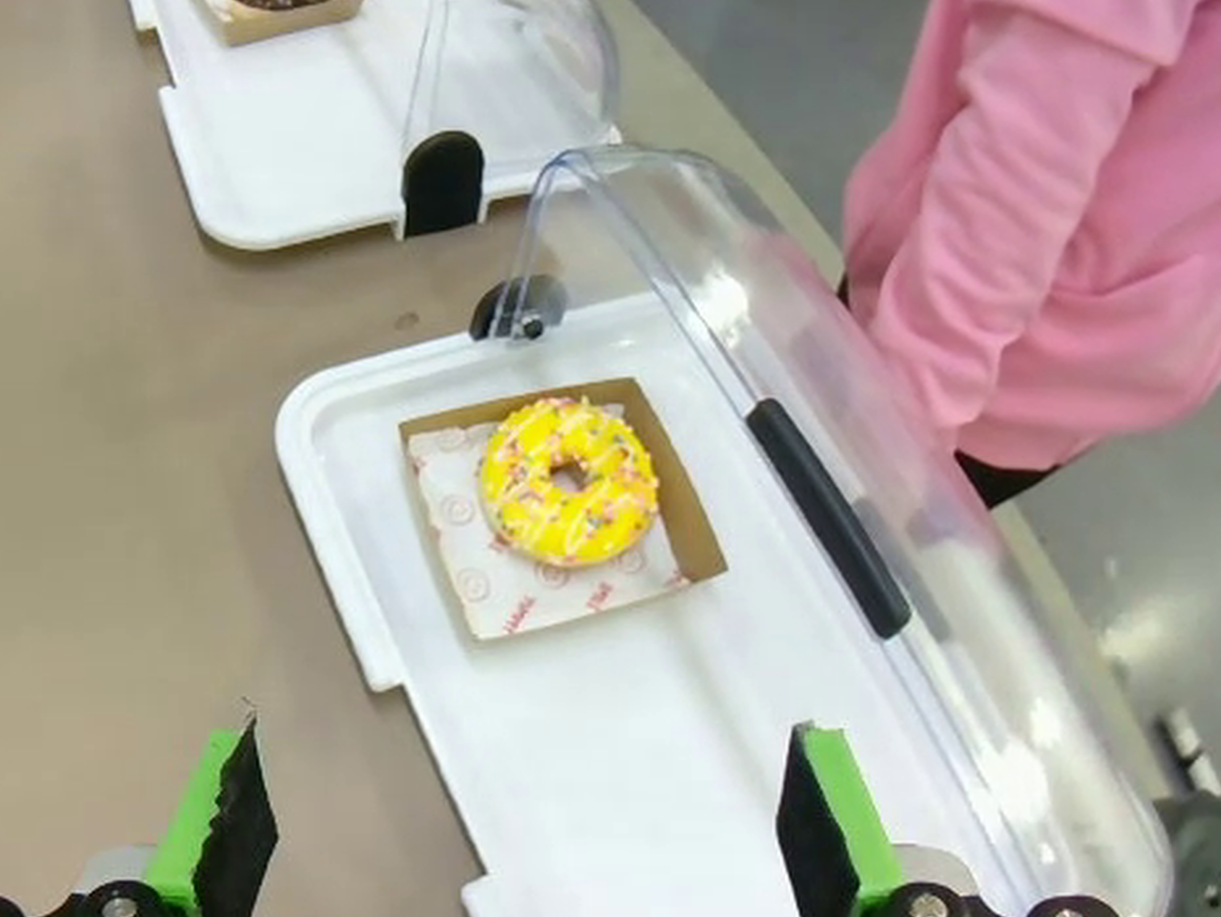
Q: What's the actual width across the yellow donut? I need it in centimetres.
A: 9.4 centimeters
